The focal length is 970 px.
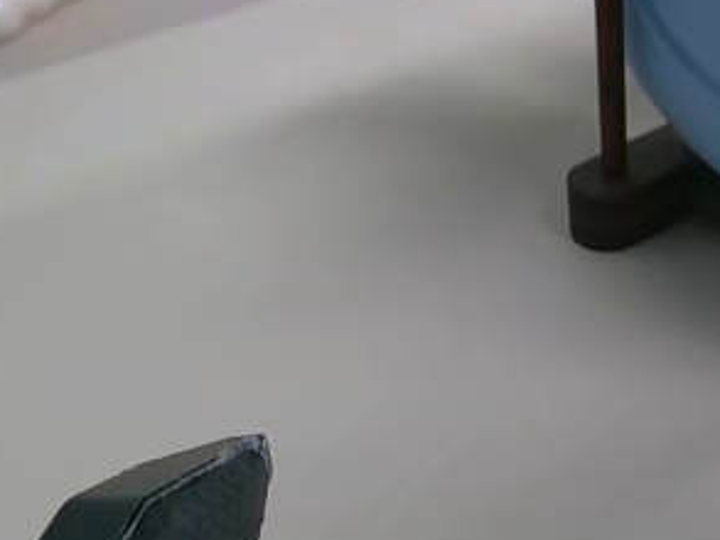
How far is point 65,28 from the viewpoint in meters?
0.527

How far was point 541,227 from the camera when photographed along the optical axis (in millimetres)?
292

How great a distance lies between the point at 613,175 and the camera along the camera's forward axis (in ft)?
0.906

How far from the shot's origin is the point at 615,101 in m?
0.267

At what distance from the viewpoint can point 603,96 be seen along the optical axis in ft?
0.880

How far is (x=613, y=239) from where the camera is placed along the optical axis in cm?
27.4

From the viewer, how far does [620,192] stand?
27.1 centimetres

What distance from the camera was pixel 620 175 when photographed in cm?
27.6
